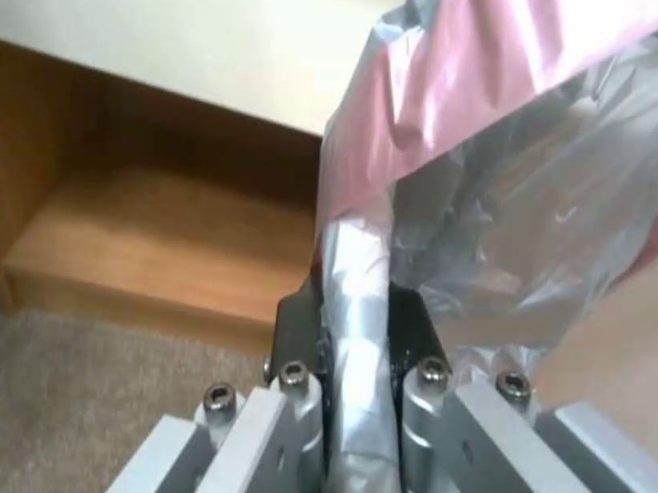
Prompt: Distance of the point at (44, 174) from the lens in mm? Leave out the unit.
Response: 504

Prompt: How far does the camera sit from the point at (191, 249) in mm? Leave out the unit.
Response: 544

Prompt: Which is farther away in this picture, the point at (305, 376) or the point at (40, 164)?
Response: point at (40, 164)

